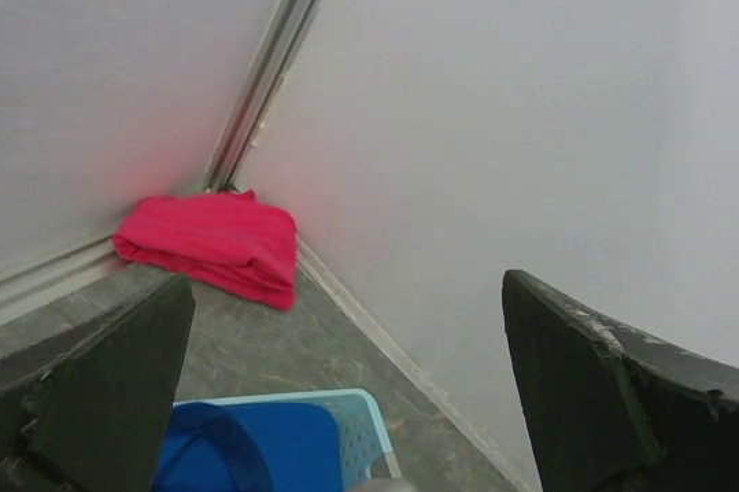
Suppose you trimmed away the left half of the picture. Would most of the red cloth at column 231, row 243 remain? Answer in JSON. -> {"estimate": "no"}
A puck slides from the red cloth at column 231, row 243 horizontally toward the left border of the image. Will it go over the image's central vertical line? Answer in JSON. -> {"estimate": "no"}
